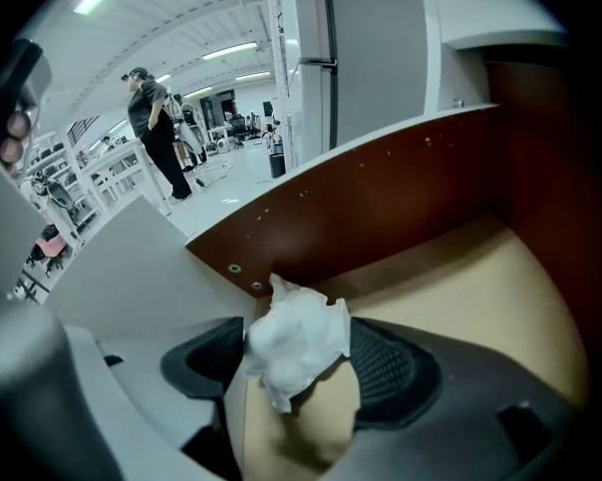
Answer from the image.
what is distance of the crumpled white wad at 293,336 to the camera
~8.0 centimeters
what is distance of the spot at pixel 255,181 to the camera
~162.5 centimeters
what is distance of the spot at pixel 372,124 to the camera
~22.8 centimeters
what is distance of the spot at pixel 163,234 to the camera
~9.9 centimeters
